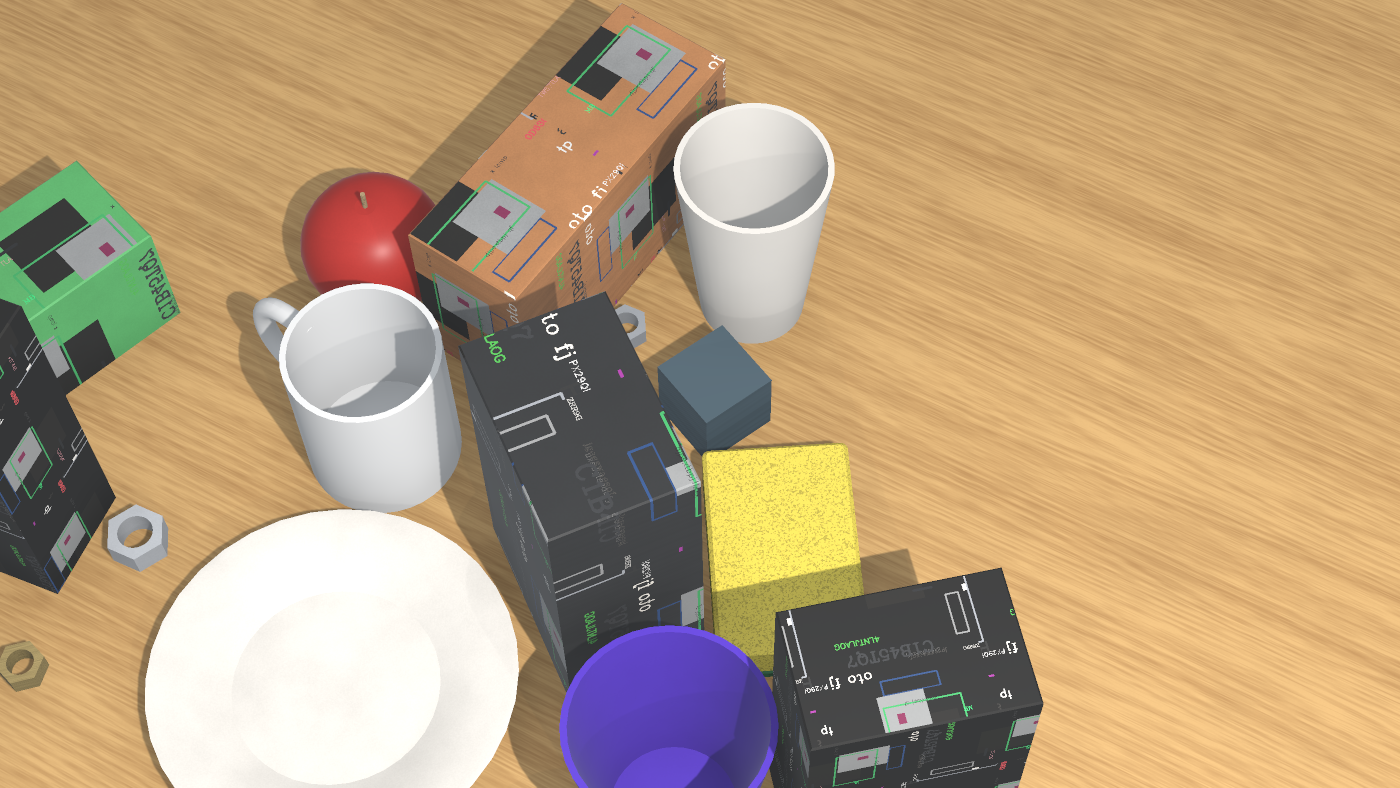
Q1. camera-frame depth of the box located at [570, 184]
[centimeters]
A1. 109.1 centimetres

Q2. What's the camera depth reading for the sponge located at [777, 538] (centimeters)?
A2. 107.3 centimetres

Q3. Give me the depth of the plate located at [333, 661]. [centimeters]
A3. 107.1 centimetres

